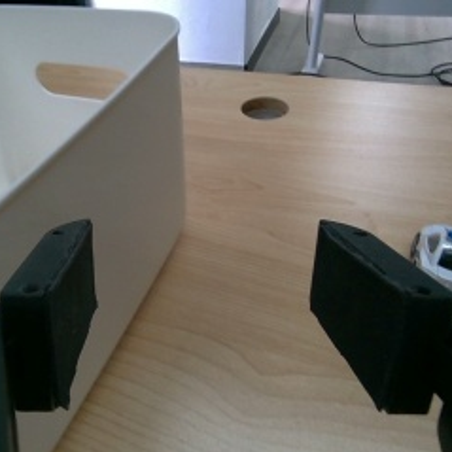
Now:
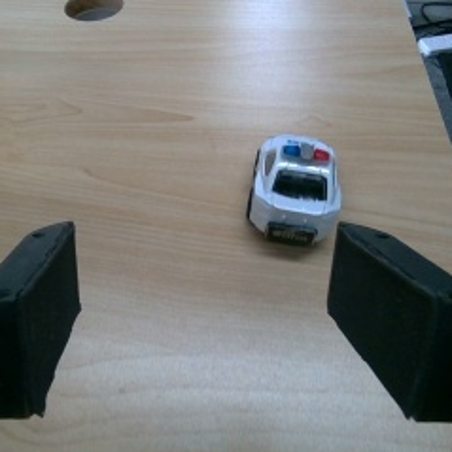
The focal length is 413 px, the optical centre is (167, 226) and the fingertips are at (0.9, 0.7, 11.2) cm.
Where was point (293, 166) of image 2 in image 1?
out of view
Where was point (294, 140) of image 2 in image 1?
[451, 229]
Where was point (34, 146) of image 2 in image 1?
[227, 210]
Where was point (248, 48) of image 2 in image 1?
[400, 152]
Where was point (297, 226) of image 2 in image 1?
out of view
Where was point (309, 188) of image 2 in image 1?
out of view
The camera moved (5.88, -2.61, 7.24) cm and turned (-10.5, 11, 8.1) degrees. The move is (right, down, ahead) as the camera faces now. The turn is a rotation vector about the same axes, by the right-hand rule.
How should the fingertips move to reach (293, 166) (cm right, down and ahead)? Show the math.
Same point in image 1: out of view, so can't triangulate
Estimated depth: about 18.6 cm
Right of the camera = (x - centre x) * depth / focal length = (293 - 167) * 18.6 / 413 = 5.7 cm
Down from the camera = (y - centre y) * depth / focal length = (166 - 226) * 18.6 / 413 = -2.7 cm
Offset = (right, down, depth) - fingertips = (5.7, -2.7, 18.6) - (0.9, 0.7, 11.2) = (4.8, -3.4, 7.4) cm
If I closed now, would that point be between the fingertips? no
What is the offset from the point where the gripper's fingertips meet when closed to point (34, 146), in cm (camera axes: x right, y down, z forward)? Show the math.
Same point in image 1: (227, 210)
Lens distortion: small
Corrected for the turn = (227, 210) rotated by (10.5, -11, -8.1) degrees = (139, 130)
Shift in x = 139 - 34 = 105 px
Pixels from centre = 139 - 167 = -28 px
Depth = (focal length * move right - pixels from centre * move ahead) / shift = (413 * 5.88 - (-28) * 7.24) / 105 = (2428.44 - (-202.72)) / 105 = 2631.16 / 105 = 25.1 cm
Right of the camera = (x - centre x) * depth / focal length = (34 - 167) * 25.1 / 413 = -8.1 cm
Down from the camera = (y - centre y) * depth / focal length = (146 - 226) * 25.1 / 413 = -4.9 cm
Offset = (right, down, depth) - fingertips = (-8.1, -4.9, 25.1) - (0.9, 0.7, 11.2) = (-9.0, -5.6, 13.9) cm
If I closed now, would that point be between the fingertips? no
